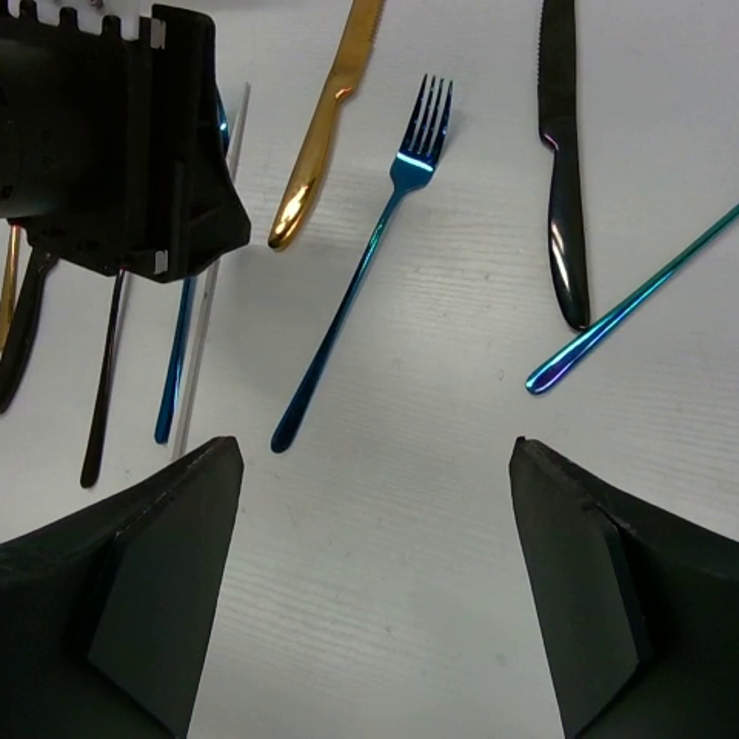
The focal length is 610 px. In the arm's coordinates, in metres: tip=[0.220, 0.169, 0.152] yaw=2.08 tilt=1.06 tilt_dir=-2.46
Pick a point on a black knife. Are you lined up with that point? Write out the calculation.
Black knife: pixel (556, 54)
Going straight down, the gripper lands at: (466, 464)
Offset right in the image ≈ 0.053 m
Offset up in the image ≈ 0.208 m
Image right, in the arm's axes = (cos(yaw), sin(yaw)) = (cos(2.08), sin(2.08)) = (-0.487, 0.873)
Image up, in the arm's axes = (-sin(yaw), cos(yaw)) = (-0.873, -0.487)
Move = offset right * image right + offset up * image up = 0.053 * (-0.487, 0.873) + 0.208 * (-0.873, -0.487) = (-0.207, -0.055) m
New position = tip + move = (0.220, 0.169) + (-0.207, -0.055) = (0.013, 0.114) m
Distance to move = sqrt((-0.207)^2 + (-0.055)^2) = 0.214 m
Lined up (within 0.02 m)? 0.214 >= 0.02, so no
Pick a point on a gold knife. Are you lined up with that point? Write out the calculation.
Gold knife: pixel (304, 188)
Going straight down, the gripper lands at: (466, 464)
Offset right in the image ≈ -0.086 m
Offset up in the image ≈ 0.153 m
Image right, in the arm's axes = (cos(yaw), sin(yaw)) = (cos(2.08), sin(2.08)) = (-0.487, 0.873)
Image up, in the arm's axes = (-sin(yaw), cos(yaw)) = (-0.873, -0.487)
Move = offset right * image right + offset up * image up = -0.086 * (-0.487, 0.873) + 0.153 * (-0.873, -0.487) = (-0.092, -0.150) m
New position = tip + move = (0.220, 0.169) + (-0.092, -0.150) = (0.128, 0.019) m
Distance to move = sqrt((-0.092)^2 + (-0.150)^2) = 0.176 m
Lined up (within 0.02 m)? 0.176 >= 0.02, so no
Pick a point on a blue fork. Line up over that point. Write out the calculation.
Blue fork: pixel (413, 168)
Going straight down, the gripper lands at: (466, 464)
Offset right in the image ≈ -0.024 m
Offset up in the image ≈ 0.156 m
Image right, in the arm's axes = (cos(yaw), sin(yaw)) = (cos(2.08), sin(2.08)) = (-0.487, 0.873)
Image up, in the arm's axes = (-sin(yaw), cos(yaw)) = (-0.873, -0.487)
Move = offset right * image right + offset up * image up = -0.024 * (-0.487, 0.873) + 0.156 * (-0.873, -0.487) = (-0.124, -0.097) m
New position = tip + move = (0.220, 0.169) + (-0.124, -0.097) = (0.096, 0.072) m
Distance to move = sqrt((-0.124)^2 + (-0.097)^2) = 0.157 m
Lined up to begin with (within 0.02 m)? 0.157 >= 0.02, so no
